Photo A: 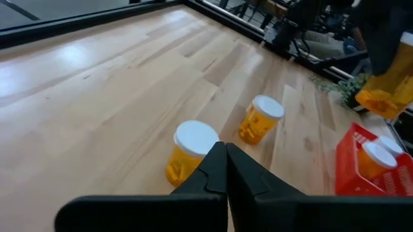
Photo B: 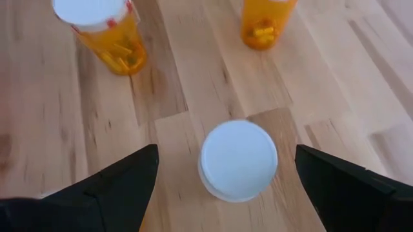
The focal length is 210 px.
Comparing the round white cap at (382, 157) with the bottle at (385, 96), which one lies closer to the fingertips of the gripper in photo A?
The bottle.

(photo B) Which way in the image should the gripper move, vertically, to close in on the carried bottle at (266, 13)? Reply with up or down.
Up.

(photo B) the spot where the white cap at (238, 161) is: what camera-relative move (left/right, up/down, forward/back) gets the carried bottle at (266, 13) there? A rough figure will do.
Left by 30 mm / down by 100 mm / back by 67 mm.

